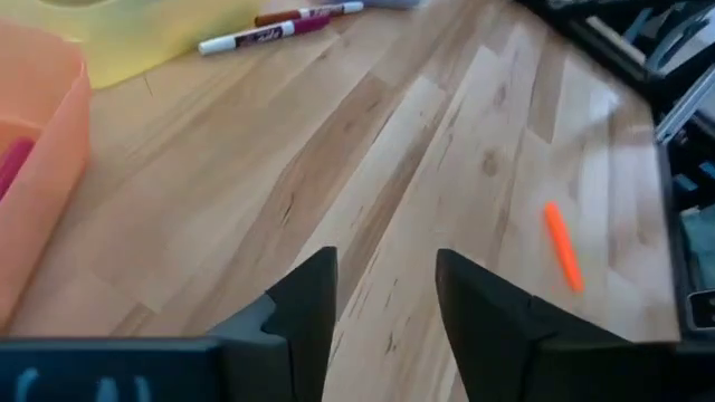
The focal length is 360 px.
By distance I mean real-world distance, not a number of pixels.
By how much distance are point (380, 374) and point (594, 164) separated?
0.389 metres

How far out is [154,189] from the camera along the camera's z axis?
21.9cm

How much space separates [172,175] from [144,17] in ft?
0.315

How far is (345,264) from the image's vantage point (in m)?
0.247

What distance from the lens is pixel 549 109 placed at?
1.513ft

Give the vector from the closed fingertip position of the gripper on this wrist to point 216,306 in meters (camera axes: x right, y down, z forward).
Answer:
(-0.091, 0.038, 0.093)

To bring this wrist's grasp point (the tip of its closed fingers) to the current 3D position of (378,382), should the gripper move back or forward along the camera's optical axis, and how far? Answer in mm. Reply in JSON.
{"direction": "forward", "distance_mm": 109}

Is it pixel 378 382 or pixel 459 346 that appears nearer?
pixel 459 346

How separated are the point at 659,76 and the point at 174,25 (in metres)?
0.729

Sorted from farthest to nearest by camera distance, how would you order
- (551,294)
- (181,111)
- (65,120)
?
(551,294), (181,111), (65,120)

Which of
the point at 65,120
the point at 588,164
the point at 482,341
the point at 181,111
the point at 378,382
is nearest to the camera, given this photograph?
the point at 482,341

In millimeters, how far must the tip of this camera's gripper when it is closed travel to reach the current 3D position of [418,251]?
170

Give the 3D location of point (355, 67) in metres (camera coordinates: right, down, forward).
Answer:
(-0.004, -0.131, 0.345)

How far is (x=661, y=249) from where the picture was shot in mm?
416

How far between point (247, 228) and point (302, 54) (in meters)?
0.179

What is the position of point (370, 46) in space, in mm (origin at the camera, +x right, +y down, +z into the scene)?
(10, -163, 370)

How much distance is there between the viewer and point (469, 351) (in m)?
0.083

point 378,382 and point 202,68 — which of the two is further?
point 202,68

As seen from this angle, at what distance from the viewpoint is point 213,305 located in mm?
202

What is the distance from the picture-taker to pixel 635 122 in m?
0.555

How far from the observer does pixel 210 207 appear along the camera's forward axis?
0.227m

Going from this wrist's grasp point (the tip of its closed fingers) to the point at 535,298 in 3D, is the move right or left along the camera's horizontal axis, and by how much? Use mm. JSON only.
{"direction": "right", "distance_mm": 26}

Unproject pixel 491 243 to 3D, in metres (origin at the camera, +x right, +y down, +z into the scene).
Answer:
(0.112, 0.033, 0.310)

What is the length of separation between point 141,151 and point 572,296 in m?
0.359

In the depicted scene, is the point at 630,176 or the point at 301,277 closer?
the point at 301,277

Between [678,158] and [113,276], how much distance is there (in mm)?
857

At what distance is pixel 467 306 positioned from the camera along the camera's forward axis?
84mm
